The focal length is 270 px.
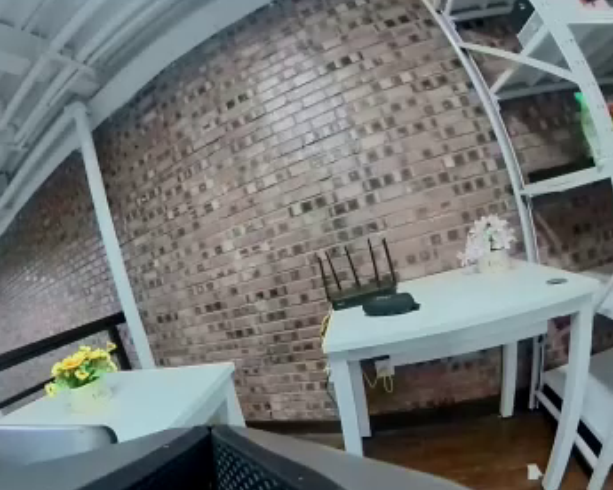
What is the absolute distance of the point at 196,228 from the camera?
140.0 centimetres

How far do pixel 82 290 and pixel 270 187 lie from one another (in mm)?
1692

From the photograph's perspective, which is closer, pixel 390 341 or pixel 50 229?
pixel 390 341

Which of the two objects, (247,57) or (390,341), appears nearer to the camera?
(390,341)

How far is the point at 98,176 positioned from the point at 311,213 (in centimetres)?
132.6

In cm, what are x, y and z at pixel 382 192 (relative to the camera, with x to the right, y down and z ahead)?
(33.9, -23.1, 125.1)

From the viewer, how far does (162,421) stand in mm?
407

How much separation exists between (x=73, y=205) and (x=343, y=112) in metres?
1.97

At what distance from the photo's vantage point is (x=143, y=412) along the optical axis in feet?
1.47

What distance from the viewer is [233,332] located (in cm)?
138.7

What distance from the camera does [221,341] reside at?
4.599 feet

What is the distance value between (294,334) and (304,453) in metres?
1.32

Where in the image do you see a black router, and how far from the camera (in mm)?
(356,274), 1271 mm

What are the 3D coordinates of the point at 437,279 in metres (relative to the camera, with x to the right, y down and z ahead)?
(0.542, 0.126, 1.123)

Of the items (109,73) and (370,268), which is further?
(109,73)

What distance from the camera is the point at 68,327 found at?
1.65 m

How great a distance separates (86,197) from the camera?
1547 millimetres

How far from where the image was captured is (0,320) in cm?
193.9
